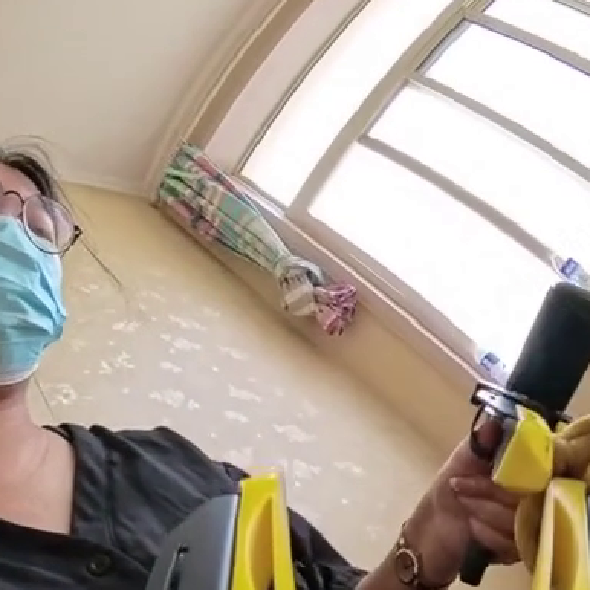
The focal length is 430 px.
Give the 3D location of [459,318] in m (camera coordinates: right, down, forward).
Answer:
(0.693, 0.074, 1.791)

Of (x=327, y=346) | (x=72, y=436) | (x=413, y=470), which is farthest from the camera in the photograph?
(x=327, y=346)

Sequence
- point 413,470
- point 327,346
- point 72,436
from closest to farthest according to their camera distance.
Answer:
point 72,436 < point 413,470 < point 327,346

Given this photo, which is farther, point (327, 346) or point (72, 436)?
point (327, 346)

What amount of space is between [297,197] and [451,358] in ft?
4.312

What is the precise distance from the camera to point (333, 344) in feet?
6.547

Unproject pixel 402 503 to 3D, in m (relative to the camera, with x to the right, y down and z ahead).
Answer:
(0.333, 0.650, 1.222)

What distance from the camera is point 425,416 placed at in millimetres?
1656

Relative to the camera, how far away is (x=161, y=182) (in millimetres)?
3017

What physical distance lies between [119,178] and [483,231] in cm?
235.2

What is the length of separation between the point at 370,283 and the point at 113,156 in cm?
198.4

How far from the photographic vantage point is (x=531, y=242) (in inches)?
65.51

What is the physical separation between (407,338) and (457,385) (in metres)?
0.294

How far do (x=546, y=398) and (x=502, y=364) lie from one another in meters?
1.488

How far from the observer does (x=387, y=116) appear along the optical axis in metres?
2.264

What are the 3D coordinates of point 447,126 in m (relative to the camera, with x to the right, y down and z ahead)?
(0.661, -0.859, 2.035)

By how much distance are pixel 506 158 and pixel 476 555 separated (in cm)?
194.5

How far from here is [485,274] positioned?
176.2 centimetres

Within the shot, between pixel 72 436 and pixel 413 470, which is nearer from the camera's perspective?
pixel 72 436

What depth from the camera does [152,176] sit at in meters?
3.078

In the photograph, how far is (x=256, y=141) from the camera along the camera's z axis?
9.259 ft

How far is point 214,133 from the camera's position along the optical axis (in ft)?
9.349

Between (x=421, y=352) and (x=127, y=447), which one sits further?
(x=421, y=352)
